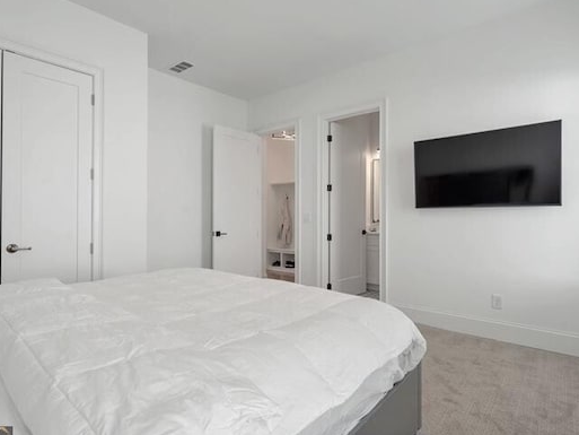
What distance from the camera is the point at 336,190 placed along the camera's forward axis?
15.0 feet

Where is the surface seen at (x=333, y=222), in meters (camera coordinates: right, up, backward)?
(0.57, -0.06, -4.49)

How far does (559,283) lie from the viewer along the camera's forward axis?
2.69 metres

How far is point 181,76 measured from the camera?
14.0 feet

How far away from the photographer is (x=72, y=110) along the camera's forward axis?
2.83 m

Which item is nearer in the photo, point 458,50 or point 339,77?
point 458,50

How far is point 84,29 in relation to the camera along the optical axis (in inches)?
113

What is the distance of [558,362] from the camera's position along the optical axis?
8.27 feet

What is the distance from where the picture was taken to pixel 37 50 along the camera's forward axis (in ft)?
8.64

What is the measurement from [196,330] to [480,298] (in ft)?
9.10

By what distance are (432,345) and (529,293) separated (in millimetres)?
898

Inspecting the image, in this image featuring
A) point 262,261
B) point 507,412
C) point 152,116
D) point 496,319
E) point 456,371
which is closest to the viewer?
point 507,412

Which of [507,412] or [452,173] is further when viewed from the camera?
[452,173]

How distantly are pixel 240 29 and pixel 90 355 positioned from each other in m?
3.06

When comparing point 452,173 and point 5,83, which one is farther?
point 452,173

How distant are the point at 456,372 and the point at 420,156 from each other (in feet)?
6.35

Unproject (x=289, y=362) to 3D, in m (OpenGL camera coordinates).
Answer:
(0.00, -0.41, -1.00)

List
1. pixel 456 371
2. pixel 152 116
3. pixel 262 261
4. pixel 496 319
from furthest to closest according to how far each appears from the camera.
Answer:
pixel 262 261 > pixel 152 116 > pixel 496 319 > pixel 456 371

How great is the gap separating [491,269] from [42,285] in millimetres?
3221

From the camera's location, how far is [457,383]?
223cm

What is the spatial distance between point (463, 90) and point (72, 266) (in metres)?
3.68

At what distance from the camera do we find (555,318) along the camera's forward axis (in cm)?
271

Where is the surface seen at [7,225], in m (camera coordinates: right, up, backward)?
(-1.97, -0.05, -2.55)
